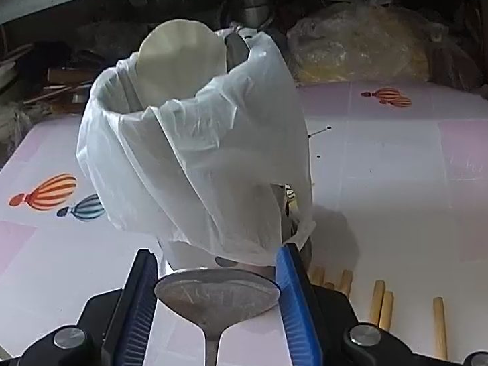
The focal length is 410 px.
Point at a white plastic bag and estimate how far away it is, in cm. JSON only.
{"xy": [194, 168], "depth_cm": 19.0}
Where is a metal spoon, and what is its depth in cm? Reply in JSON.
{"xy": [209, 298], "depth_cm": 12.2}
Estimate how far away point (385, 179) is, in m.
0.35
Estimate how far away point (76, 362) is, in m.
0.07
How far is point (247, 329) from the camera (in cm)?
26.5
